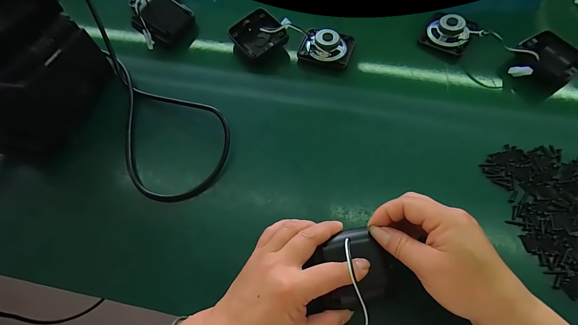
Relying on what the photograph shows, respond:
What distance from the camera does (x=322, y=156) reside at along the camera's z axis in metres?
0.32

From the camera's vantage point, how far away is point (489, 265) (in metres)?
0.19

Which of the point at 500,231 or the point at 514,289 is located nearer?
the point at 514,289

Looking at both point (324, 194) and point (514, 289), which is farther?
point (324, 194)

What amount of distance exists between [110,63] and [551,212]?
0.55 metres

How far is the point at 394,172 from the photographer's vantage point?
0.32 meters

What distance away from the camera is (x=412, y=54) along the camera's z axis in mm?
408

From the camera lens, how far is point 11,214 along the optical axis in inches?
14.90

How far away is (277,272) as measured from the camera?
0.22 meters

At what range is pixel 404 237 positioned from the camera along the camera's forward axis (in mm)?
232

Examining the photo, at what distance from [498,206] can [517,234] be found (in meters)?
0.03

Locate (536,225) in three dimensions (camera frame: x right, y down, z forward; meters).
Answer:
(0.251, 0.064, 0.279)

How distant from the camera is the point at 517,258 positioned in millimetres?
270

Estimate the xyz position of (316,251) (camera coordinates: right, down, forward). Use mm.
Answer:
(24, 79, 249)

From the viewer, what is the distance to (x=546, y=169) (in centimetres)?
30.3

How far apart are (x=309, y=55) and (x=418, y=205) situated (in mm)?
260

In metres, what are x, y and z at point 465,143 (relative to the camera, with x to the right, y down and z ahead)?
(0.207, -0.022, 0.327)

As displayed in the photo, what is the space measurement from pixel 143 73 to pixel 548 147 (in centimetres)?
51.4

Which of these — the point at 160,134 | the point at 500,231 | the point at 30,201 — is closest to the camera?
the point at 500,231

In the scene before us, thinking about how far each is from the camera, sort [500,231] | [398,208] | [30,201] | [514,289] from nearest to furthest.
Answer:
1. [514,289]
2. [398,208]
3. [500,231]
4. [30,201]

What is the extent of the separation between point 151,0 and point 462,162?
460mm

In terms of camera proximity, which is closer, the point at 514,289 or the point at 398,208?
the point at 514,289

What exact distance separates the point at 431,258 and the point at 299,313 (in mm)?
107
